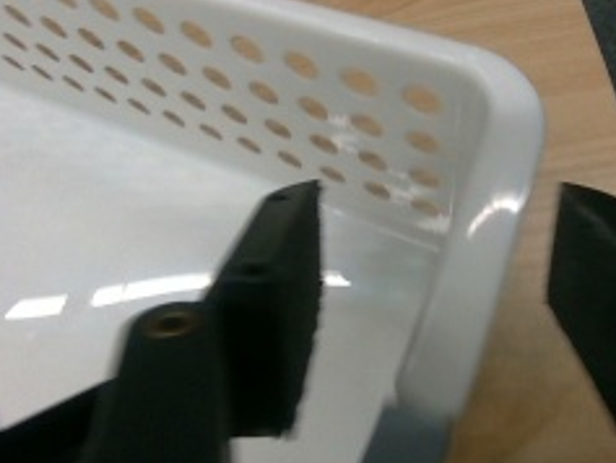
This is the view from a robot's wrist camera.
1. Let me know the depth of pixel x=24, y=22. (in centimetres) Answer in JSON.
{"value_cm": 19.5}
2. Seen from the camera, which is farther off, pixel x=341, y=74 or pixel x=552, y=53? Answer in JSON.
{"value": "pixel x=552, y=53"}
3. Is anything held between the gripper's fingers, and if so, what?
Nothing looks gripped; the basket's rim is in view between the fingers
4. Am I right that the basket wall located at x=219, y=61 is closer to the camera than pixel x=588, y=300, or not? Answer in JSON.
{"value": false}
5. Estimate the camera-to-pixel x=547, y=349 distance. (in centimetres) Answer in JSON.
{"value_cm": 15.7}
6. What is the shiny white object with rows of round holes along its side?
A white plastic basket
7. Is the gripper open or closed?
The gripper is open, with a wide gap between its two fingers.
